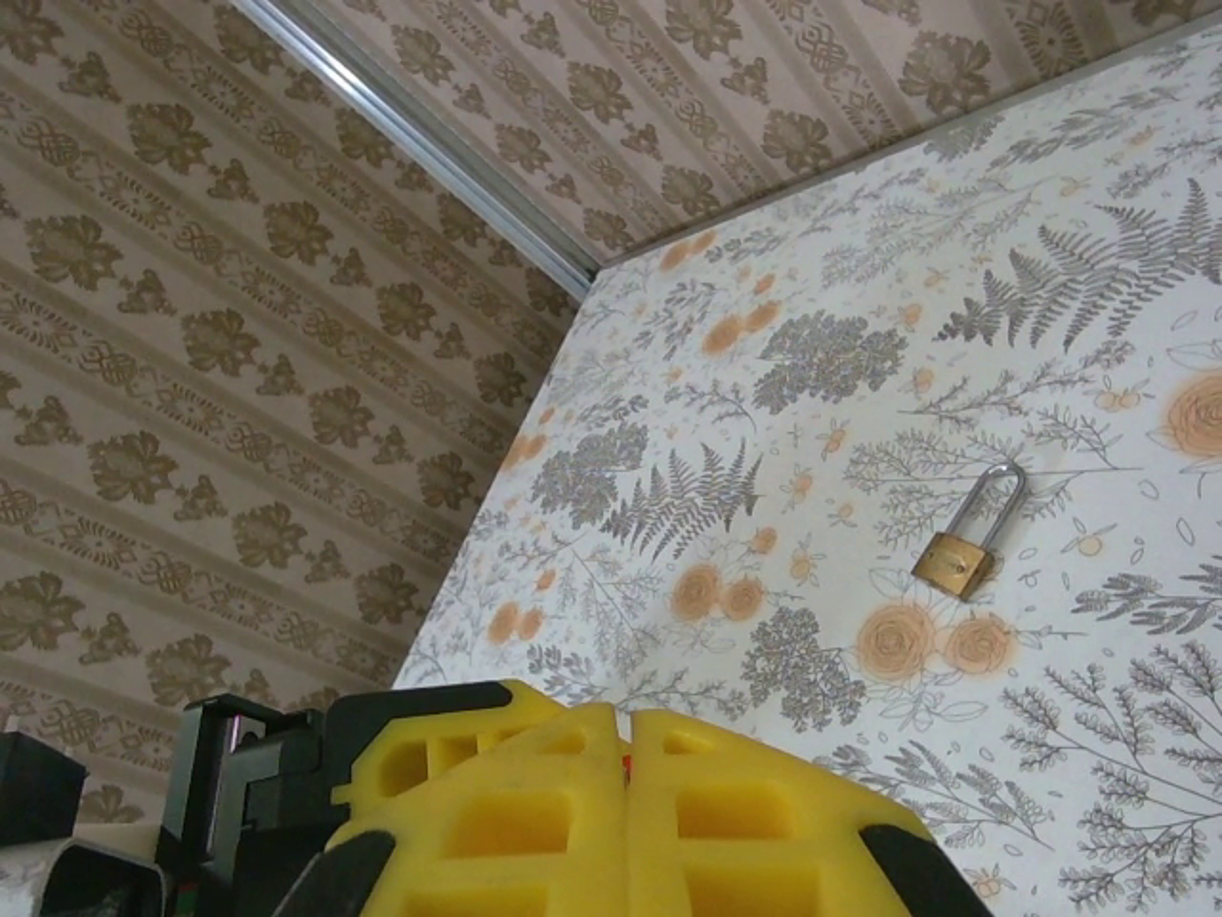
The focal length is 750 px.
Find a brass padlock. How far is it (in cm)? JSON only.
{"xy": [951, 564], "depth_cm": 35.6}
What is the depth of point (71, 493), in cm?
64.1
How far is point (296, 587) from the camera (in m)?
0.750
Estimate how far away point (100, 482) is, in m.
0.654
